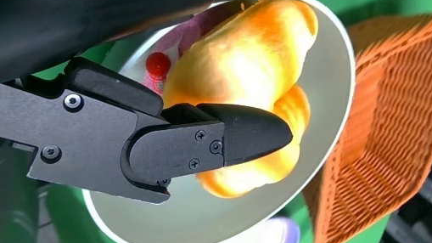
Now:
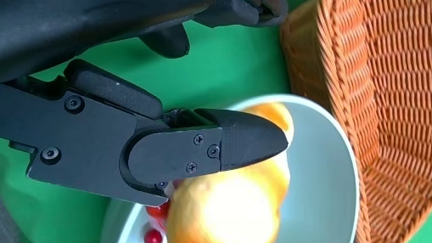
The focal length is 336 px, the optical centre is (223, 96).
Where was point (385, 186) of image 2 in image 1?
[356, 186]
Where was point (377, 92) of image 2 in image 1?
[377, 109]
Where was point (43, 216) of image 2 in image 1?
hidden
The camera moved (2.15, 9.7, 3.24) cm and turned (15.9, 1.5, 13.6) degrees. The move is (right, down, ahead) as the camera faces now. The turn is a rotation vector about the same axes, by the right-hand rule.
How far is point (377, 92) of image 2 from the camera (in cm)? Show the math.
Match in image 1: (377, 109)
Lens distortion: small
Without the rotation = (377, 109) rotated by (-15.9, -1.5, -13.6) degrees = (382, 167)
Disparity in y = 167 - 92 = 75 px
Pixels from centre = 167 - 96 = 71 px
Depth = (focal length * move down - pixels from centre * move ahead) / disparity = (336 * 9.7 - 71 * 3.24) / 75 = (3259.2 - 230.04) / 75 = 3029.16 / 75 = 40.4 cm
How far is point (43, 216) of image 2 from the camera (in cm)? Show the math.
Match in image 1: hidden, so can't triangulate
Depth ~ 22.5 cm
